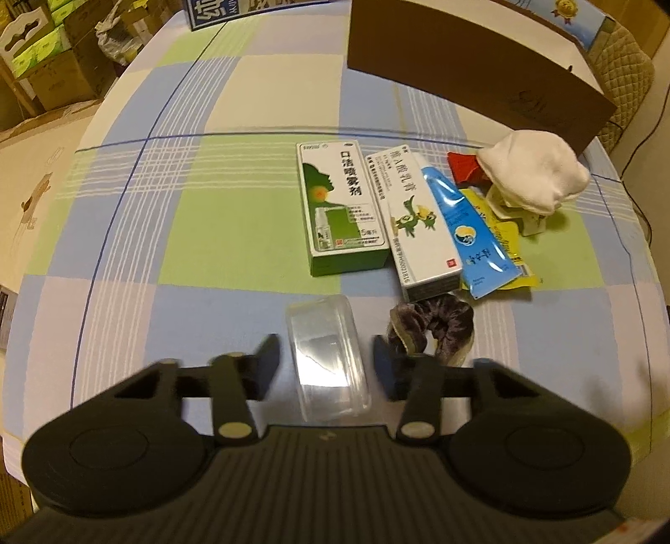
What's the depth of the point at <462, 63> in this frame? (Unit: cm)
28.3 cm.
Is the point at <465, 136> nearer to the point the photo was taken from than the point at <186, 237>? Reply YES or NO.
NO.
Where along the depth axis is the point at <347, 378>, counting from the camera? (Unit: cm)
12.0 cm.
